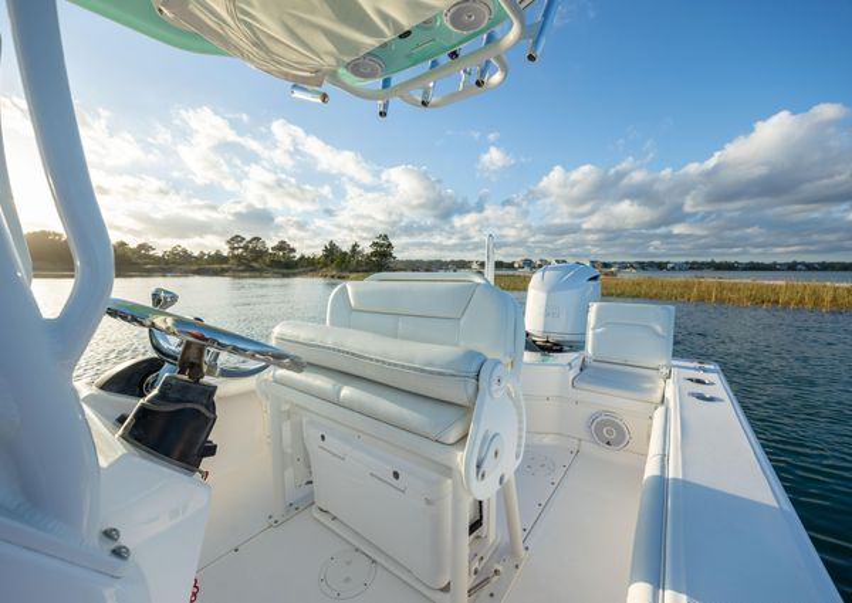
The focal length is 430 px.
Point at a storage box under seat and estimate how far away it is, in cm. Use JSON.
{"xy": [384, 500], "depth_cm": 157.8}
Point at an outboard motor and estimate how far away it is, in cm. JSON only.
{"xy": [560, 305], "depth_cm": 367.1}
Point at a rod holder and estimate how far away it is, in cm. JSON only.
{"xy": [486, 63], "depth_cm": 154.4}
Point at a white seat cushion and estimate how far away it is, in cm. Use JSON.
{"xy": [386, 359], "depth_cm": 143.9}
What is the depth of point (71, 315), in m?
0.651
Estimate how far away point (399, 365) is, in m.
1.402
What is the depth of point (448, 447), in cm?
130.1
